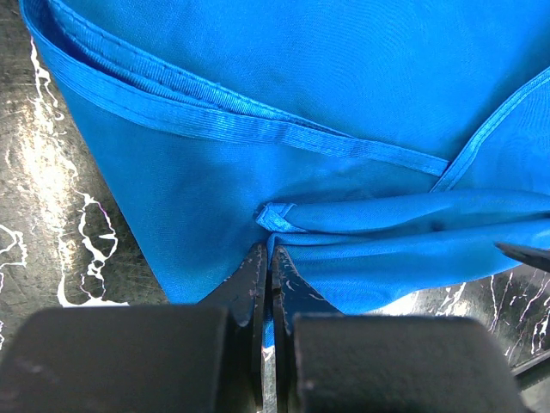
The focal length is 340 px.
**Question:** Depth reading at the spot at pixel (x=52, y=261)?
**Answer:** Roughly 121 mm.

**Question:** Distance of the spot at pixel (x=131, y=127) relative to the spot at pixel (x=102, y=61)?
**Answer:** approx 22 mm

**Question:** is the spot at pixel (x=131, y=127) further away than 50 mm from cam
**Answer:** yep

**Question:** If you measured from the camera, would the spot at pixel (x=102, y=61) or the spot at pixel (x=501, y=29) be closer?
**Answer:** Closer: the spot at pixel (x=102, y=61)

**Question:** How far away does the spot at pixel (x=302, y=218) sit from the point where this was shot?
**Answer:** I'd estimate 144 mm.

